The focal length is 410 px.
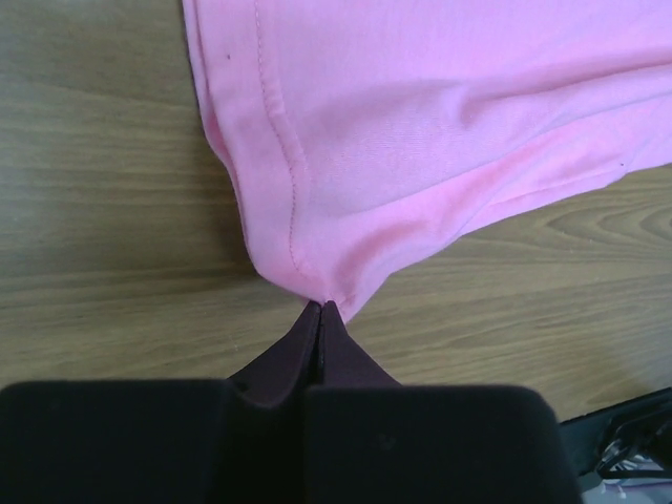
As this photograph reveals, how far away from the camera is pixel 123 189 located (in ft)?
0.42

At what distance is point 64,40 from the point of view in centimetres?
10.7

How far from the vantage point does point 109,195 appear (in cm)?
12.8

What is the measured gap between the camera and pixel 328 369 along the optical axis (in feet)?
0.27

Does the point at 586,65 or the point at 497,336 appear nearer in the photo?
the point at 586,65

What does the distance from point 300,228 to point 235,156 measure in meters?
0.04

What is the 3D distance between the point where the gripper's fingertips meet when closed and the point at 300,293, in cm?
2.4

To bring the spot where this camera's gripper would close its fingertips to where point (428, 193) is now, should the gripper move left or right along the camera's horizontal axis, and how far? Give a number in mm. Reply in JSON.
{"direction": "right", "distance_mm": 46}

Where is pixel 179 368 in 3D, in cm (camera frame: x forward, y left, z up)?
(16.7, 6.5, -4.5)

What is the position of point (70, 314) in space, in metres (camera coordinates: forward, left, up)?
(0.139, 0.091, -0.020)

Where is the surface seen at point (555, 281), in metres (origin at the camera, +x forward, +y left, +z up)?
(0.254, -0.135, -0.015)

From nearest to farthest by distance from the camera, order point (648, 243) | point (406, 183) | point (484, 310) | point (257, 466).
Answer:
point (257, 466) < point (406, 183) < point (484, 310) < point (648, 243)

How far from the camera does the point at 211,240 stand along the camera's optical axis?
0.487 feet

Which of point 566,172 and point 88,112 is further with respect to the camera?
point 566,172

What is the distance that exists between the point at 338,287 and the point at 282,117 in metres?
0.07

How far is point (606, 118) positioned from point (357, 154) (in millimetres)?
139

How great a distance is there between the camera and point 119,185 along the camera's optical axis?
0.13 metres

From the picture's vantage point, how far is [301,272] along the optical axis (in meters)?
0.17

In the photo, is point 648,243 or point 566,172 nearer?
point 566,172

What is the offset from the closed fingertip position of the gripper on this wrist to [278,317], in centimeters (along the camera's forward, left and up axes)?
(2.7, 1.9, -0.7)

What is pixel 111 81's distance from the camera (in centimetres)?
11.5

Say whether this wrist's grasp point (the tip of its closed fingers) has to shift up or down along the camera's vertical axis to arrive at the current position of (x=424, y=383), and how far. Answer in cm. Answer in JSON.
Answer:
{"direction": "down", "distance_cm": 5.6}

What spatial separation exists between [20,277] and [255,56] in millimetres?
101

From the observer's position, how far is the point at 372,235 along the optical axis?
17.6 cm

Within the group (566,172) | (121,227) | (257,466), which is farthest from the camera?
(566,172)

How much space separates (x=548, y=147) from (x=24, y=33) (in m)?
0.20

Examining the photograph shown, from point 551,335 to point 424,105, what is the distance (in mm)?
202
